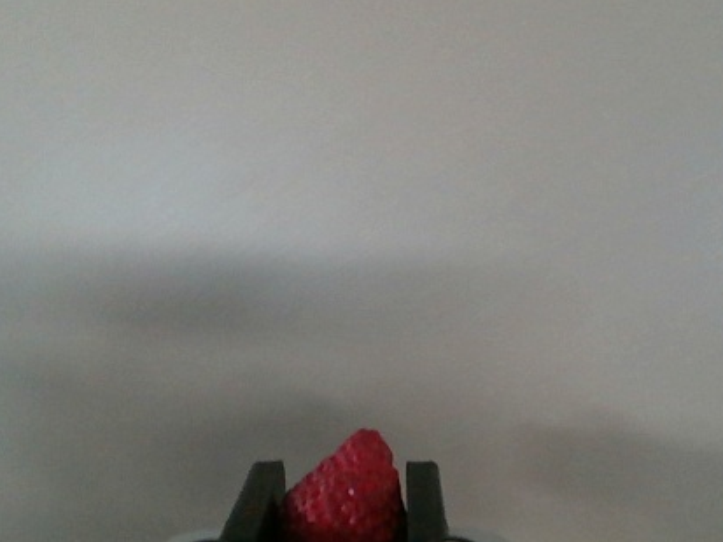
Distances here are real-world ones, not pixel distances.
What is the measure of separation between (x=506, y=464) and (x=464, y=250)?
0.263 ft

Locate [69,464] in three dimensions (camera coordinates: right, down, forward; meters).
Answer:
(-0.134, 0.088, 0.317)

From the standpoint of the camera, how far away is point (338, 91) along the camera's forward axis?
269 mm

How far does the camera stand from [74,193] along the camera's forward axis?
31.4 cm

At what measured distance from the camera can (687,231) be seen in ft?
0.743

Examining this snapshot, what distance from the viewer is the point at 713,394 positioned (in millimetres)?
224

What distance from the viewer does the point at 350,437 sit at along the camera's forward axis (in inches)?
6.12

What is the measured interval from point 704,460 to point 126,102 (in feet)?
0.895

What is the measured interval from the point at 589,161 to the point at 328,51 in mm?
112

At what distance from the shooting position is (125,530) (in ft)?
1.005

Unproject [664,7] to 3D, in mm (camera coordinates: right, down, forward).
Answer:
(105, -92, 227)

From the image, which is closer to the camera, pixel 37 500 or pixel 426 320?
pixel 426 320

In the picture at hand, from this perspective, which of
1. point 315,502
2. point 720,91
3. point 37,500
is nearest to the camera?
point 315,502

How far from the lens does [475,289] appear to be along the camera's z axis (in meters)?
0.252

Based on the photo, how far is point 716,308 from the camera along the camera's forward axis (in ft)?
0.734

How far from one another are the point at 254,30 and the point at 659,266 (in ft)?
0.607

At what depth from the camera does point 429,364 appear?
259 mm

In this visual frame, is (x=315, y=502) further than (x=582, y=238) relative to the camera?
No

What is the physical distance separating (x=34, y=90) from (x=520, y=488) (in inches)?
10.99

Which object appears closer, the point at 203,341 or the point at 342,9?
the point at 342,9

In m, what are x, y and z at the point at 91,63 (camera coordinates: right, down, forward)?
(-0.123, -0.095, 0.310)

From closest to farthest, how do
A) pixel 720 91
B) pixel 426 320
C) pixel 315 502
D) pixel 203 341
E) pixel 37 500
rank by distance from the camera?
pixel 315 502, pixel 720 91, pixel 426 320, pixel 203 341, pixel 37 500

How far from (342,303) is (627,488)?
0.124 m
